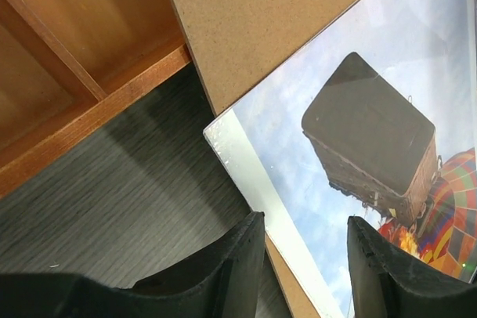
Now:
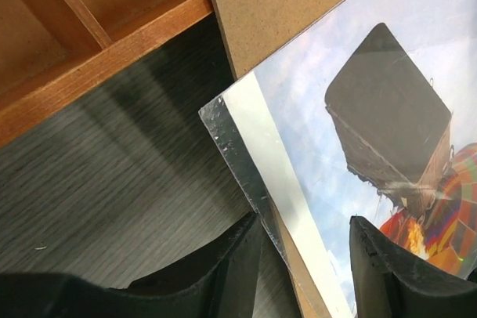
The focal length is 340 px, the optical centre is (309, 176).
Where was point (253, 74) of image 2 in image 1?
[231, 109]
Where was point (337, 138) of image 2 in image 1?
[317, 158]
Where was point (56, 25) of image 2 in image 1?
[63, 79]
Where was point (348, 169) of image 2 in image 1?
[331, 185]
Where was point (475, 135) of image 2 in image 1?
[463, 144]
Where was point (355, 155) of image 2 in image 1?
[336, 172]
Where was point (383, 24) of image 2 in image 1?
[354, 53]
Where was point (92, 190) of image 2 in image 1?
[98, 214]
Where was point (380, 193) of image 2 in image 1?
[365, 206]
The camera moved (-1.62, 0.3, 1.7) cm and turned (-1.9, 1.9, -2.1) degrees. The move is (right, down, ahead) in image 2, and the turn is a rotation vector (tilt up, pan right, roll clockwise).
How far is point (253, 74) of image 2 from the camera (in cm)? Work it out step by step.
Match in image 1: (231, 109)
Lens distortion: small
Corrected for the turn = (231, 109) rotated by (1.9, -1.9, 2.1) degrees = (221, 94)
Disparity in x = 221 - 253 = -32 px
Pixels from centre = 221 - 309 = -88 px
Depth = (focal length × move right - pixels from centre × move ahead) / disparity = (340 × (-1.62) - (-88) × 1.7) / (-32) = (-550.8 - (-149.6)) / (-32) = -401.2 / (-32) = 12.5 cm
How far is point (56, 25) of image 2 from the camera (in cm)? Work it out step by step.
Match in image 1: (63, 79)
Lens distortion: small
Corrected for the turn = (63, 79) rotated by (1.9, -1.9, 2.1) degrees = (47, 55)
Disparity in y = 55 - 25 = 30 px
Pixels from centre = 55 - 176 = -121 px
Depth = (focal length × move down - pixels from centre × move ahead) / disparity = (340 × 0.3 - (-121) × 1.7) / 30 = (102 - (-205.7)) / 30 = 307.7 / 30 = 10.3 cm
